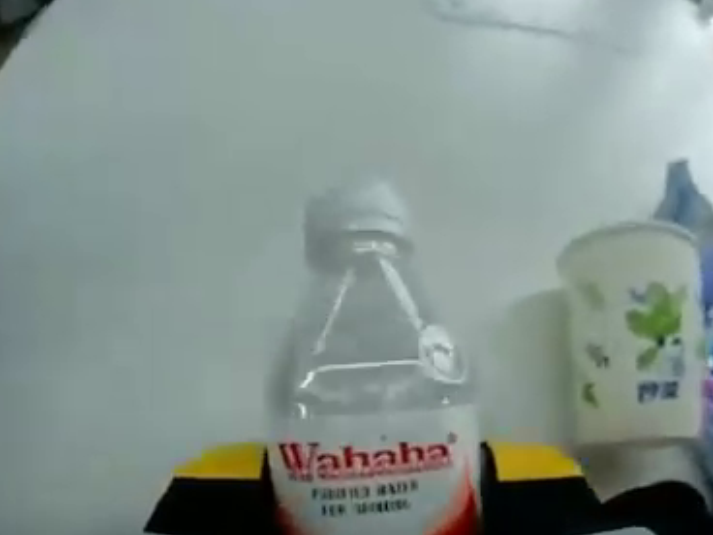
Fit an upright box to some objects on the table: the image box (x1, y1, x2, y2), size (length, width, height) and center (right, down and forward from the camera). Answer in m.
white paper cup: [558, 221, 705, 446]; [0.081, 0.057, 0.066]; [0.107, 0.034, 0.140] m

